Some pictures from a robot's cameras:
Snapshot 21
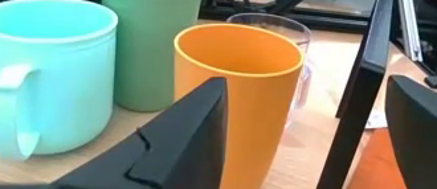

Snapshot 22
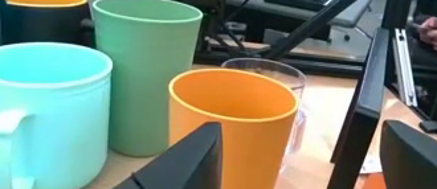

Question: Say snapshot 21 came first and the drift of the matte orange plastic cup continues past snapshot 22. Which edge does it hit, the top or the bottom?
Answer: The bottom.

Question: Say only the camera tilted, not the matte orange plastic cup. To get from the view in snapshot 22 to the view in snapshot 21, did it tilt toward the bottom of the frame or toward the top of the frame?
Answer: Toward the bottom of the frame.

